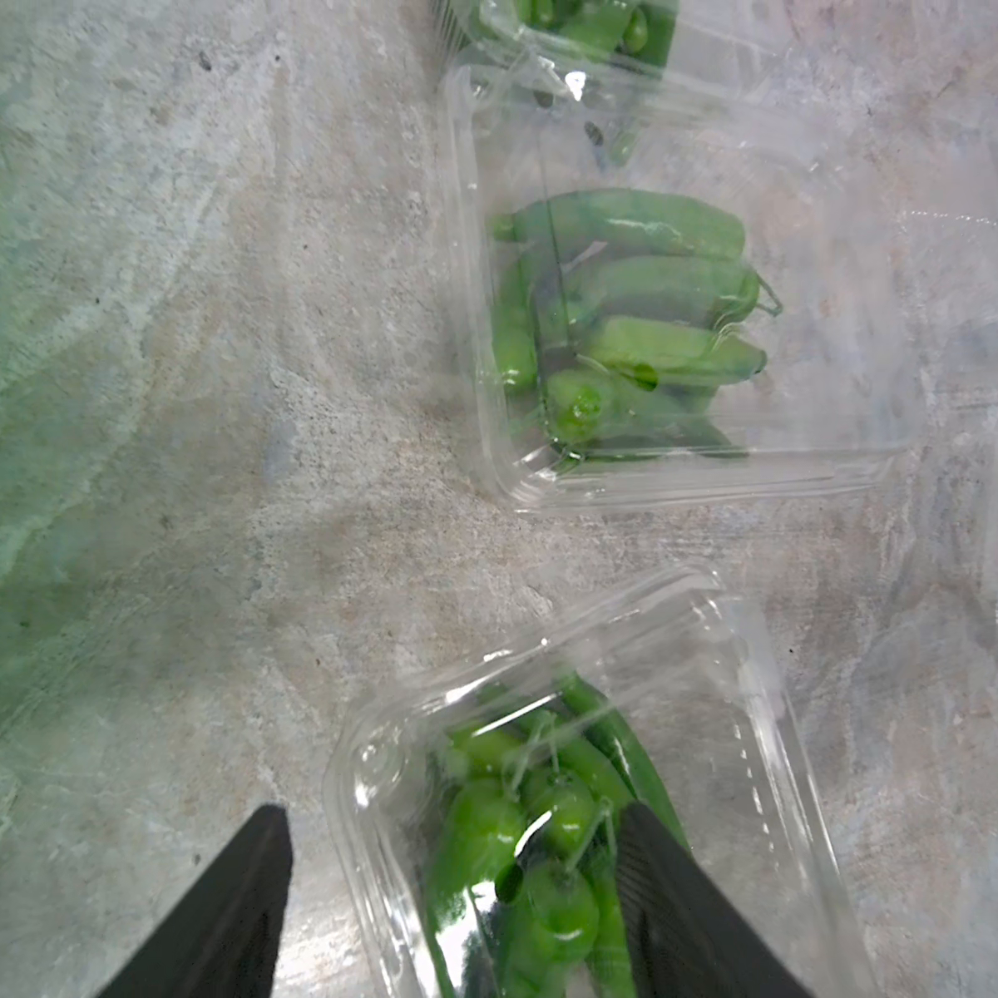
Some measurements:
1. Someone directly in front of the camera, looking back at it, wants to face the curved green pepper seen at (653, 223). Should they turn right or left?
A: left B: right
A
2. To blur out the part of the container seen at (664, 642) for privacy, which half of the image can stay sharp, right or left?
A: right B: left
B
